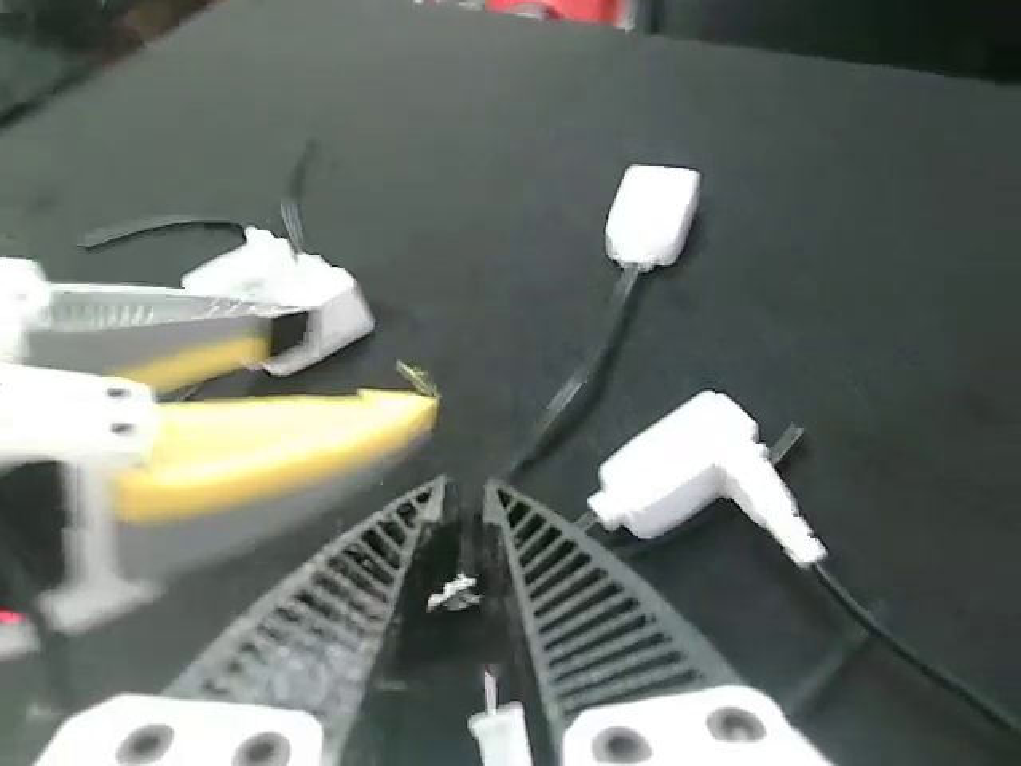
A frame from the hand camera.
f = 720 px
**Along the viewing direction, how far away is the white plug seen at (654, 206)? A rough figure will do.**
About 12in

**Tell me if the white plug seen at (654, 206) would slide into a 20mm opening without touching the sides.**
No

